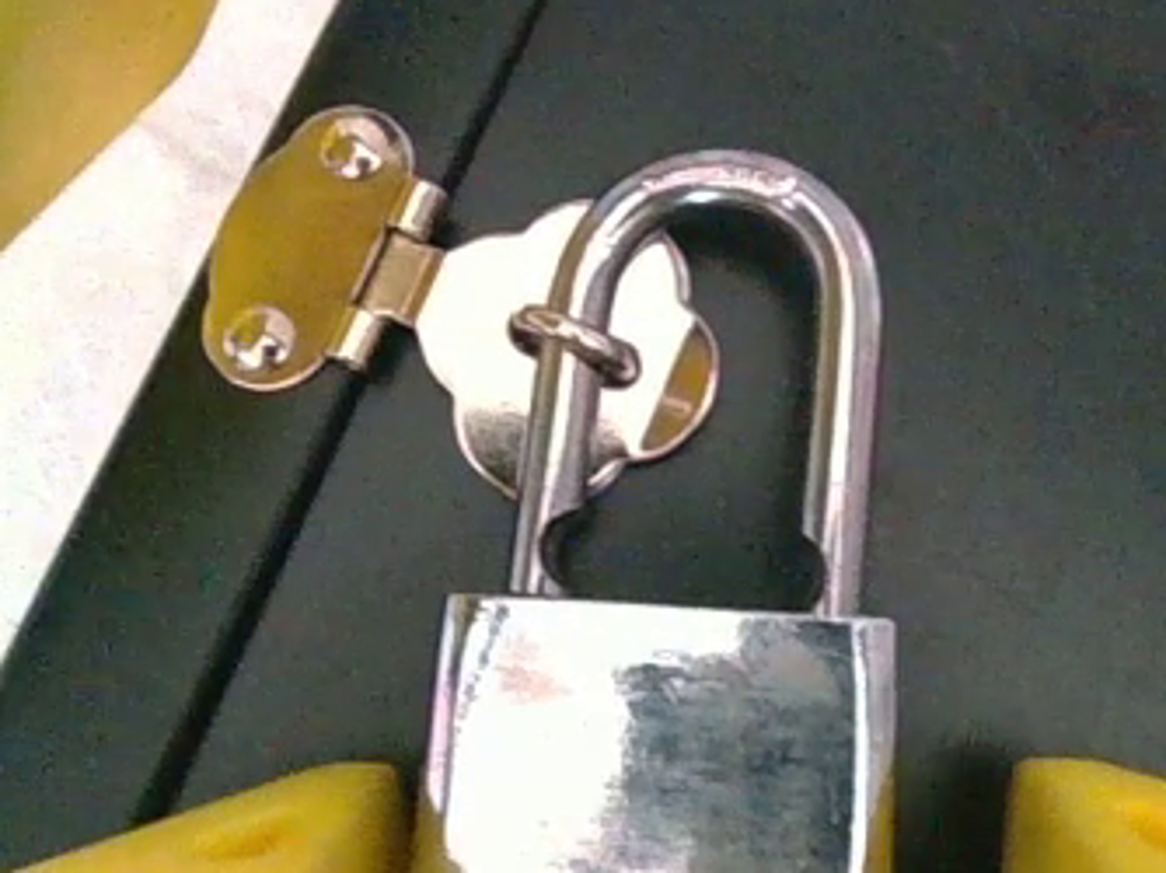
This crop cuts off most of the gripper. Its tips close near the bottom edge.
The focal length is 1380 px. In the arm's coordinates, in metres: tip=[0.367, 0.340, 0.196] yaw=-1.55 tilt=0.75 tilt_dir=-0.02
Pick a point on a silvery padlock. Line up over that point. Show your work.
Silvery padlock: pixel (654, 811)
Where the gripper would land: (703, 836)
Offset right in the image ≈ -0.004 m
Offset up in the image ≈ 0.002 m
Image right, in the arm's axes = (cos(yaw), sin(yaw)) = (cos(-1.55), sin(-1.55)) = (0.021, -1.000)
Image up, in the arm's axes = (-sin(yaw), cos(yaw)) = (1.000, 0.021)
Move = offset right × image right + offset up × image up = -0.004 × (0.021, -1.000) + 0.002 × (1.000, 0.021) = (0.002, 0.004) m
Goal = tip + move = (0.367, 0.340) + (0.002, 0.004) = (0.369, 0.344) m
Length of the move = √(0.002² + 0.004²) = 0.004 m
Lined up already (within 0.02 m)? 0.004 < 0.02, so yes
